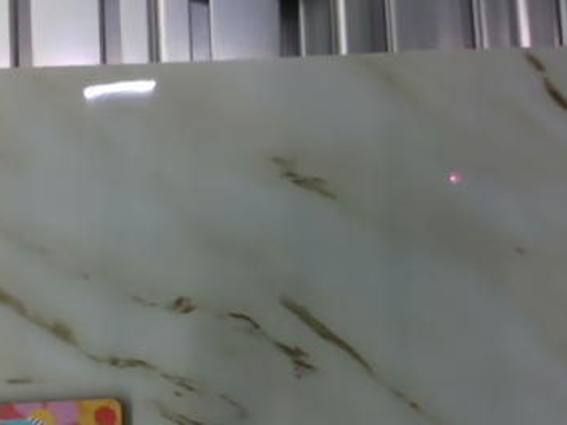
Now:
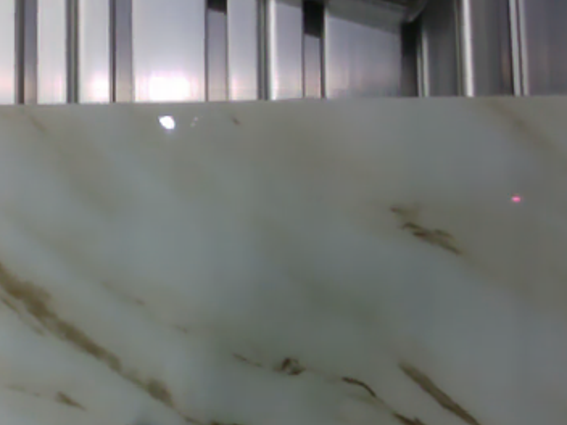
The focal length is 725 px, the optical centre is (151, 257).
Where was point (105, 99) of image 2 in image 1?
[7, 63]
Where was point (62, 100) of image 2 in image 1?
out of view
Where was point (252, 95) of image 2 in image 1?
[143, 59]
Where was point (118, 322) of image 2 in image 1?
[22, 271]
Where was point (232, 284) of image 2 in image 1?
[128, 232]
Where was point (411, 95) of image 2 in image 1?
[292, 55]
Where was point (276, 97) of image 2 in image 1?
[166, 60]
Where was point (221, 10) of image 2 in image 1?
out of view
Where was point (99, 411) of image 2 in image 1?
[6, 353]
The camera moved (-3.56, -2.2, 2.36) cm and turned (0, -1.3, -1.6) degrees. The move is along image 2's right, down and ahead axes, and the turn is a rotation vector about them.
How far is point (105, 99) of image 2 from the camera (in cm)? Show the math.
Same point in image 1: (7, 63)
Lens distortion: small
Without the rotation = (7, 63) rotated by (0, 1.3, 1.6) degrees = (29, 60)
Parallax in x = 29 - 105 = -76 px
Pixels from centre = 29 - 151 = -122 px
Depth = (focal length × move right - pixels from centre × move ahead) / parallax = (725 × (-3.56) - (-122) × 2.36) / (-76) = (-2581 - (-287.92)) / (-76) = -2293.08 / (-76) = 30.2 cm
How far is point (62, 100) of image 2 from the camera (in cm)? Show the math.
Same point in image 1: out of view, so can't triangulate
Depth ≈ 30.7 cm
